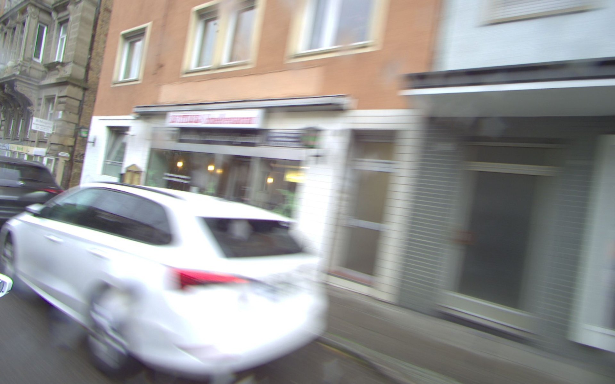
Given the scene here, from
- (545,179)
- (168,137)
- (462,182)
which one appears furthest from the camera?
(168,137)

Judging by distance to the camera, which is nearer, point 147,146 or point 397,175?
point 397,175

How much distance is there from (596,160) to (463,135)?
157 centimetres

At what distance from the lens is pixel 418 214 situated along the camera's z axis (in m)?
4.97

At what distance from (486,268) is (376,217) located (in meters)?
1.87

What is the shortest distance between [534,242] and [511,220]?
1.30 feet

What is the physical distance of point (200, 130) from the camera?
27.2ft

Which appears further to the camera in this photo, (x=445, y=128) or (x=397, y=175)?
(x=397, y=175)

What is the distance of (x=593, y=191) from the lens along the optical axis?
3.87 m

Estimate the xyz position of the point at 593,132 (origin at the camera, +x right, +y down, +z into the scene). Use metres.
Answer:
(3.53, -0.81, 3.93)

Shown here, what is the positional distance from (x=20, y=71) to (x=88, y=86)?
3.90 meters

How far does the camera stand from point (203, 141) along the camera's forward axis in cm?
818

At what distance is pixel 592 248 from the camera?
3.81 meters

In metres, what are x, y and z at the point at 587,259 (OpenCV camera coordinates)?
(3.37, 0.69, 3.82)

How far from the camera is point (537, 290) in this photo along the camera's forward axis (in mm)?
4279

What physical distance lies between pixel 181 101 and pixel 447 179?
7.47m

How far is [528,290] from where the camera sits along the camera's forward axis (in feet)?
14.2

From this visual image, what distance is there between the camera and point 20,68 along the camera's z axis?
1489 cm

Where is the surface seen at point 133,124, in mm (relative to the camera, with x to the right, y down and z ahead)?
(-5712, -2396, 10266)

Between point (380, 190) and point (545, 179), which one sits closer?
point (545, 179)

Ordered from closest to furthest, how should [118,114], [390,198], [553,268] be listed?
[553,268] < [390,198] < [118,114]

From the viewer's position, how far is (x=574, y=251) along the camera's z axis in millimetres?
3901

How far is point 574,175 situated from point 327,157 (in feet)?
12.0
